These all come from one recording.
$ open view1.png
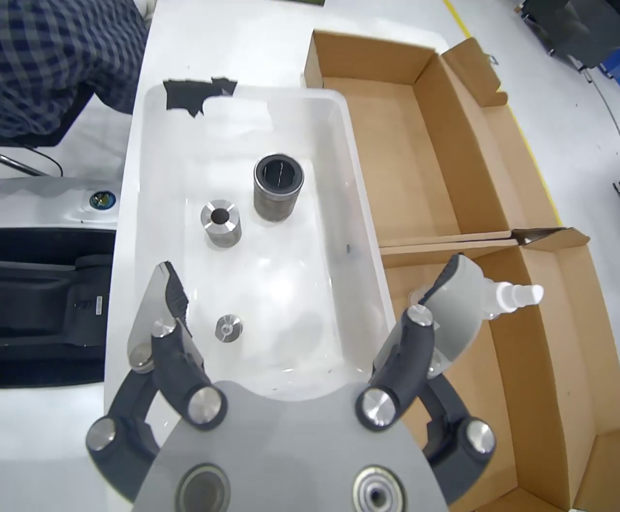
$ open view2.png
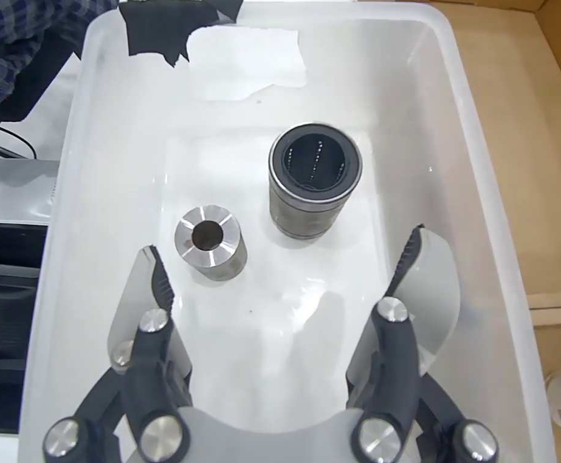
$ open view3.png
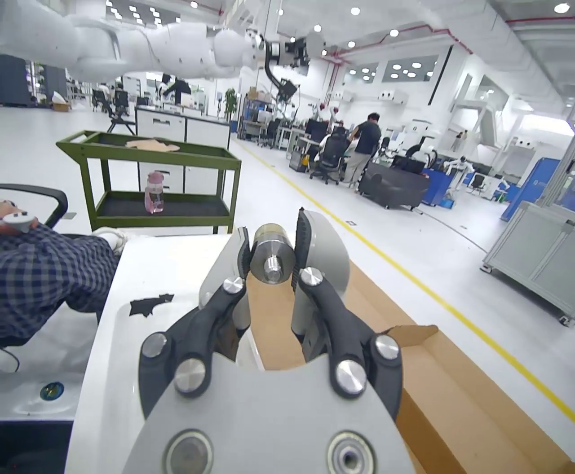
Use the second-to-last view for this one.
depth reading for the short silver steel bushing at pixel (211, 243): 177 mm.
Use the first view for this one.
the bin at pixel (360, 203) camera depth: 213 mm.
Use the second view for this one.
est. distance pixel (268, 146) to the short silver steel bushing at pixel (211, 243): 104 mm.
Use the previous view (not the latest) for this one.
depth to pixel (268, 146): 240 mm.
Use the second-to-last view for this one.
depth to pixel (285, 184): 155 mm.
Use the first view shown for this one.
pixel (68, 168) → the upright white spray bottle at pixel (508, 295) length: 1253 mm.
